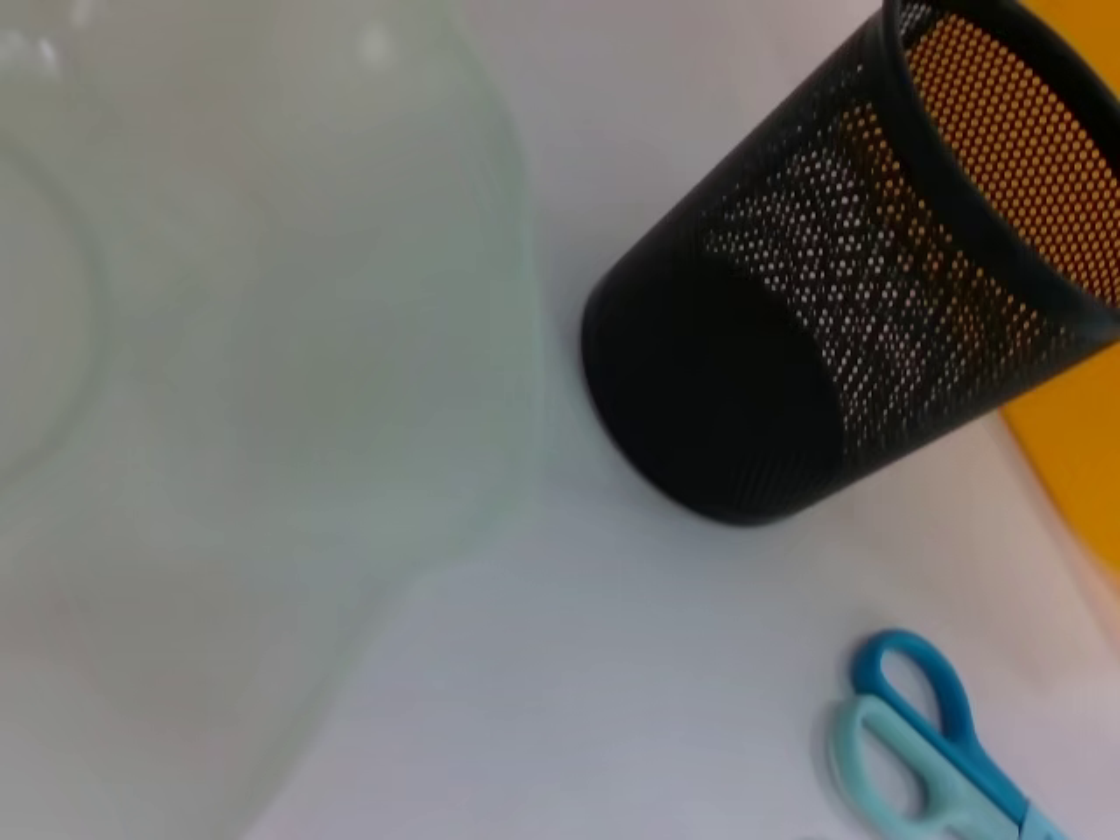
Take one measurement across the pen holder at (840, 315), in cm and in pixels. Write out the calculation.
True span ≈ 12.7 cm
Edges: (668, 496), (1096, 78)
Apparent span = sqrt((1096 - 668)^2 + (496 - 78)^2) = 598 px
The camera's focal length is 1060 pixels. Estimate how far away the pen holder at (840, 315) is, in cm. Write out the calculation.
Depth = focal length * true span / apparent span = 1060 * 12.7 / 598 = 22.5 cm
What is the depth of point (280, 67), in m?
0.24
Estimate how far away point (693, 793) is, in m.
0.22
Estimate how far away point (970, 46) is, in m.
0.23
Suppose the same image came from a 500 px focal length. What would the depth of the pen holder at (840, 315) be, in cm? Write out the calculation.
Depth = focal length * true span / apparent span = 500 * 12.7 / 598 = 10.6 cm
